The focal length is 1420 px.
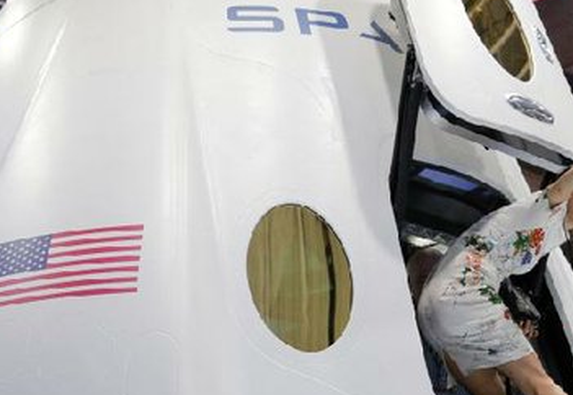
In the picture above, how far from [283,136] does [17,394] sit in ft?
4.47

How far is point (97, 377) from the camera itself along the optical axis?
429 centimetres

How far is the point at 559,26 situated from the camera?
44.4ft

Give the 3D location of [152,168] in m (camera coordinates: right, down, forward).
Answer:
(-0.45, -0.10, 4.84)

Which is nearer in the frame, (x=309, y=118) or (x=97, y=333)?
(x=97, y=333)

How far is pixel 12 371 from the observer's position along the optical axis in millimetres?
4359

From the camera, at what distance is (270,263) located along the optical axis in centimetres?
470

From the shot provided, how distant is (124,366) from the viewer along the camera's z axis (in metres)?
4.29

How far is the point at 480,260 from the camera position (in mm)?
5043

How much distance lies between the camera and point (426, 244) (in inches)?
223

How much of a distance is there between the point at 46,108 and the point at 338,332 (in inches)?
56.8

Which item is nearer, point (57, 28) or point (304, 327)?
point (304, 327)

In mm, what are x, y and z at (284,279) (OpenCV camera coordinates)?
(-5, 272, 4692)

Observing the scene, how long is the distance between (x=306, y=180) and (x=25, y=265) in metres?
1.01

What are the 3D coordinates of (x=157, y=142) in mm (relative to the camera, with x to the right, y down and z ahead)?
(-445, -188, 4938)

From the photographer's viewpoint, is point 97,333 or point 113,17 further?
point 113,17

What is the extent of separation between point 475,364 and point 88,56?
1.85m

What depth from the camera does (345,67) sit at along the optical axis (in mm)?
5454

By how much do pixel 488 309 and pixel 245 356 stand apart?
3.29 feet

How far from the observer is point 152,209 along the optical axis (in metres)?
4.70

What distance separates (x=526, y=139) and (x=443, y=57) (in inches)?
18.4
